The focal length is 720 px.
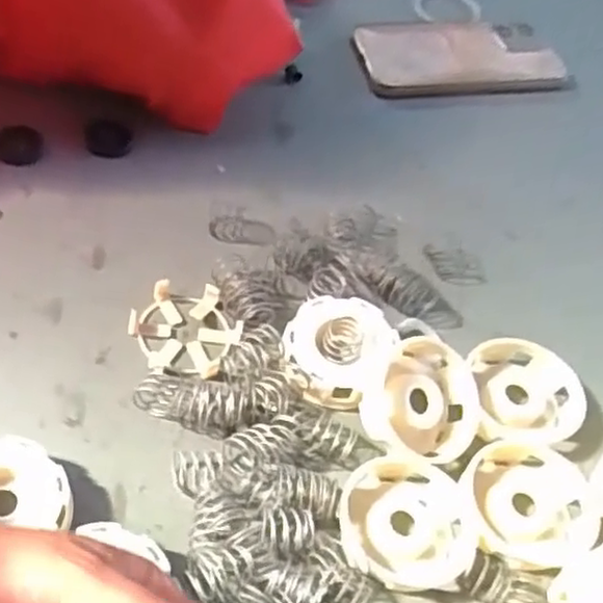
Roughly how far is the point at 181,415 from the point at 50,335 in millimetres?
93

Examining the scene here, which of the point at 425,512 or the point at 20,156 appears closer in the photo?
the point at 425,512

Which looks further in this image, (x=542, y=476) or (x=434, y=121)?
(x=434, y=121)

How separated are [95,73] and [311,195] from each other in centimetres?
17.4

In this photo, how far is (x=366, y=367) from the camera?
42.3 cm

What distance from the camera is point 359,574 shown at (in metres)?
0.36

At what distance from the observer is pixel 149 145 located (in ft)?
1.71

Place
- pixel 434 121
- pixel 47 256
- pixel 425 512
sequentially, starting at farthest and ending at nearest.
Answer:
pixel 434 121 > pixel 47 256 > pixel 425 512

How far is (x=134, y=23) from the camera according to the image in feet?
1.56

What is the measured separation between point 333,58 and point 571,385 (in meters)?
0.33

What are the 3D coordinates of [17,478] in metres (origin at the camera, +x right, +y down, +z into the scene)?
(-0.143, 0.089, 0.338)

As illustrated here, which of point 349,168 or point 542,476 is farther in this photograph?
point 349,168

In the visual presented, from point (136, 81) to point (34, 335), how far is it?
0.682ft

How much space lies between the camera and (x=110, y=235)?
465 millimetres

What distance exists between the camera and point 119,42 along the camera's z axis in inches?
19.15

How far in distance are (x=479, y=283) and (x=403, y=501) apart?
7.09 inches

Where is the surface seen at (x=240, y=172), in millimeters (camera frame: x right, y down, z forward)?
(-46, -91, 533)

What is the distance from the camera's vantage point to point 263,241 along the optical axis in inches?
19.41

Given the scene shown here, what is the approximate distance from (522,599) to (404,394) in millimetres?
119

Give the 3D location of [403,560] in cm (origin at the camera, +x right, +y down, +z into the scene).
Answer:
(5.2, 13.4, 37.3)

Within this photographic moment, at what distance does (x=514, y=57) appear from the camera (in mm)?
664

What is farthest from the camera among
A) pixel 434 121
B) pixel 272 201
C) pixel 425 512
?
pixel 434 121

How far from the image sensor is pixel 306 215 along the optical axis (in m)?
0.51
